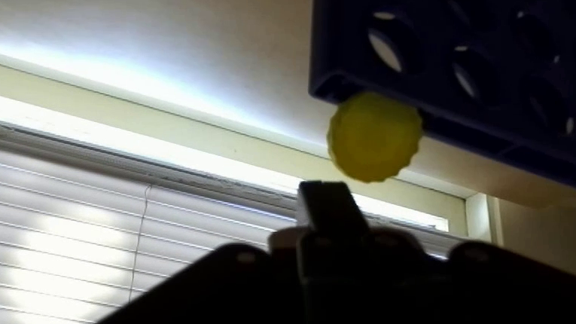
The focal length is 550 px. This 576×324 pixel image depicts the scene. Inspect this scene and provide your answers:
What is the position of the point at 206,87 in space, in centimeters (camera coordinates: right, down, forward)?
(-9.3, -8.5, 62.0)

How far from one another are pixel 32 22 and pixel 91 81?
135 mm

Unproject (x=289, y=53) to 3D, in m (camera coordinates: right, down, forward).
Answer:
(0.001, -0.109, 0.553)

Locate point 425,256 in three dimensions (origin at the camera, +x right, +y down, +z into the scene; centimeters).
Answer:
(3.0, 2.1, 12.7)

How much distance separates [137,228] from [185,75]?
18.2 cm

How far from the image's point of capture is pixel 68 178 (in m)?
0.60

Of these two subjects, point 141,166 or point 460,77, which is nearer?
point 460,77

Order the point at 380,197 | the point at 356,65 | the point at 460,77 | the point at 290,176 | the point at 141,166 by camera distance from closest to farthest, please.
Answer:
the point at 356,65, the point at 460,77, the point at 141,166, the point at 290,176, the point at 380,197

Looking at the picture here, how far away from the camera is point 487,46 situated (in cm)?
20.9

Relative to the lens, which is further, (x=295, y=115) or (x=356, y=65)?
(x=295, y=115)

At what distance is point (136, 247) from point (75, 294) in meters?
0.08

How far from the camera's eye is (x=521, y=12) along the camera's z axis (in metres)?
0.23

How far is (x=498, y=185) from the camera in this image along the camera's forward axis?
2.637ft

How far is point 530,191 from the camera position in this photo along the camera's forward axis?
81.7 cm

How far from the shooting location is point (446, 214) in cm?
86.5

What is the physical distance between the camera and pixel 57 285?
554mm

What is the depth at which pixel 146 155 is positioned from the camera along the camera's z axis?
2.275ft

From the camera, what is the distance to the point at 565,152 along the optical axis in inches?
8.23

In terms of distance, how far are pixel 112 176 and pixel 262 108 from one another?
0.19 m

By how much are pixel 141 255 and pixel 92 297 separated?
0.230 ft

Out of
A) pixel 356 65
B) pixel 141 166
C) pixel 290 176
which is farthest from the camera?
pixel 290 176

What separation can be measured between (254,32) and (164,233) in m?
0.26

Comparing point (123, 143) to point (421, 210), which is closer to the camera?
point (123, 143)
